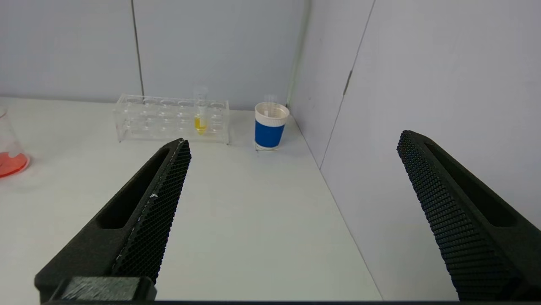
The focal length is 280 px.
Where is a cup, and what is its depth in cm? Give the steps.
Position in the image: (271, 111)
Endpoints: (255, 122), (285, 122)
Size in the image = 285 - 255 = 30 px
Real size ≈ 6.6 cm
Distance from the camera = focal length * real size / size in the image = 280 * 6.6 / 30 = 61.6 cm
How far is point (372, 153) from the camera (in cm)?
42.2
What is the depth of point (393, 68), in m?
0.378
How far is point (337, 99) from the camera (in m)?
0.536
